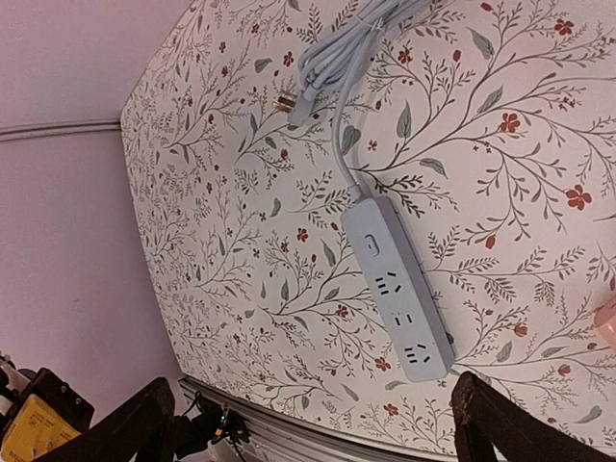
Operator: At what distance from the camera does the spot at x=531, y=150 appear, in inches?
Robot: 7.8 inches
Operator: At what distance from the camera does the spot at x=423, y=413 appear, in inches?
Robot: 11.9 inches
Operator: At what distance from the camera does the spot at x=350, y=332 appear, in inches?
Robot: 13.8 inches
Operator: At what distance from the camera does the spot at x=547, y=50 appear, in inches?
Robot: 6.7 inches
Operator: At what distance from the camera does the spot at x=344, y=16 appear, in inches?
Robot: 11.0 inches
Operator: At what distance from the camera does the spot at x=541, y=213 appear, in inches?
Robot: 8.0 inches
